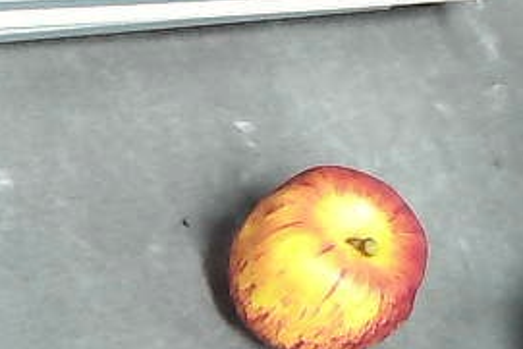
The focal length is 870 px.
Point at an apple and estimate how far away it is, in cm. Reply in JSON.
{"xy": [329, 253], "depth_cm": 32.6}
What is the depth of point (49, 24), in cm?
38.1
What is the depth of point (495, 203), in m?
0.465
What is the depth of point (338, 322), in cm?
32.9
